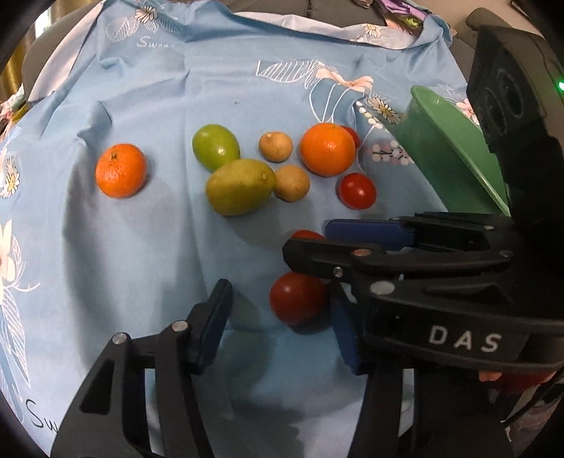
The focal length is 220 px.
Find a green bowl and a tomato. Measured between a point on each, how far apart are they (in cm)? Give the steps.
Green bowl: at (447, 147), depth ~ 12.5 cm
Tomato: at (298, 296), depth ~ 10.3 cm
Offset across the image ~ 15.8 cm
Depth offset = 12.5 - 10.3 = 2.2 cm
Distance = sqrt(offset across the image**2 + depth offset**2) = sqrt(15.8**2 + 2.2**2) = 16.0 cm
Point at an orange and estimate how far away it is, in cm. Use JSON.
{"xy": [328, 152], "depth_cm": 15.1}
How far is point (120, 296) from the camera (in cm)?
10.3
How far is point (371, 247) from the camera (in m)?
0.08
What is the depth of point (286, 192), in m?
0.15
